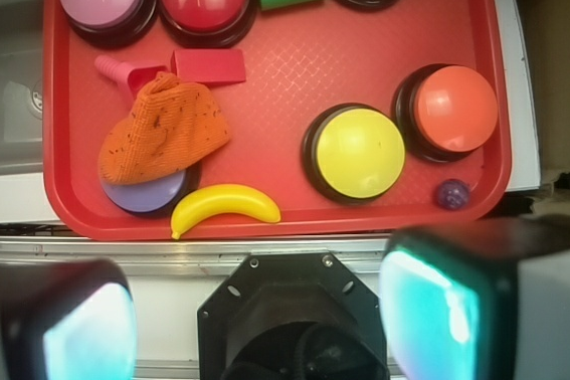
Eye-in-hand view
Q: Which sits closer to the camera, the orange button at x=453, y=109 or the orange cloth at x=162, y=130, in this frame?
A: The orange cloth
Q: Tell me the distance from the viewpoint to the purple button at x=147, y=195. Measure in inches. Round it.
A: 10 in
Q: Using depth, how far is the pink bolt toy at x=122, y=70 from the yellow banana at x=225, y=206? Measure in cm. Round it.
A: 14 cm
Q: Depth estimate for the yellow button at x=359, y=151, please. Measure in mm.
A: 260 mm
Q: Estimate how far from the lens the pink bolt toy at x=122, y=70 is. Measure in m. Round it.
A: 0.26 m
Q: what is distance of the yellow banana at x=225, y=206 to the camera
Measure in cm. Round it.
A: 27 cm
